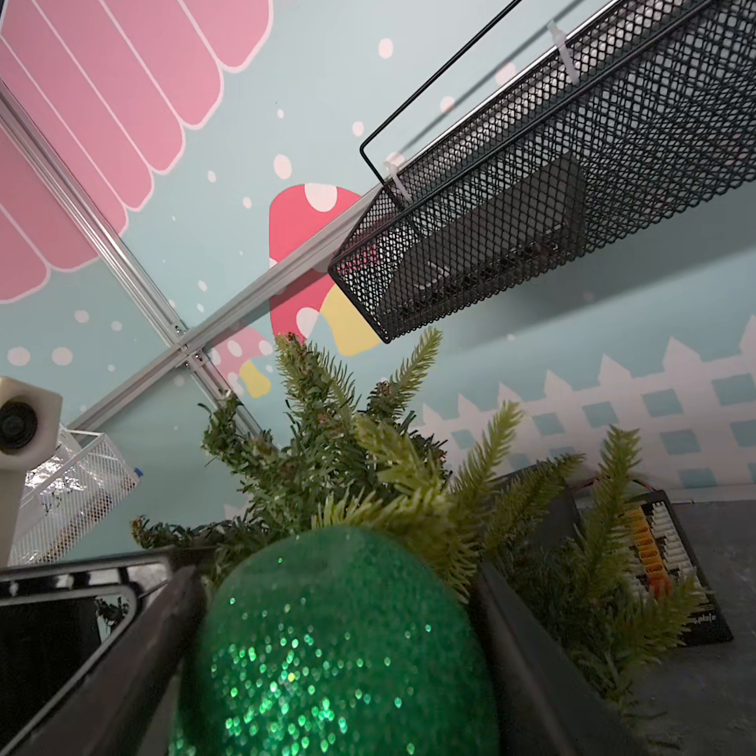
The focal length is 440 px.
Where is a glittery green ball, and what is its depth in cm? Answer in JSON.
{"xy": [339, 659], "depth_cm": 6.7}
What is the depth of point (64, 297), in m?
0.722
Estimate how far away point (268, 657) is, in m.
0.069
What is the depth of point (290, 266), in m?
0.581
